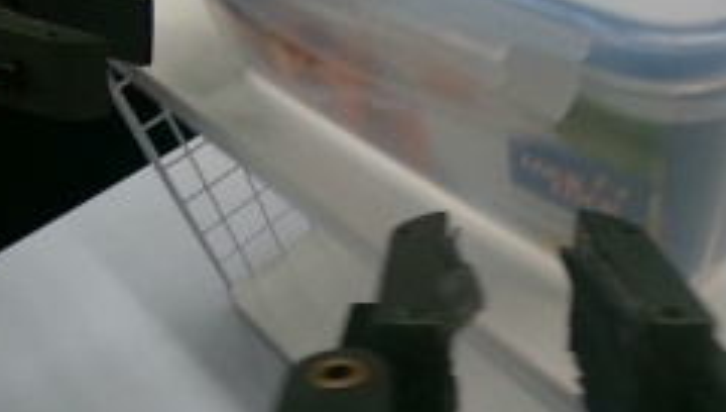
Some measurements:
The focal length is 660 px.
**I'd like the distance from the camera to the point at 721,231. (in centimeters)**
around 11.4 cm

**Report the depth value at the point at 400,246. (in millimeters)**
around 100 mm

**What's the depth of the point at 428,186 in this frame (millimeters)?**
around 168 mm

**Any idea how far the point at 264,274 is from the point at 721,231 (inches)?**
around 13.6 in

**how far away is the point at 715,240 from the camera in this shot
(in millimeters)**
around 113 mm

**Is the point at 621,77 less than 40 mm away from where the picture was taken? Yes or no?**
no

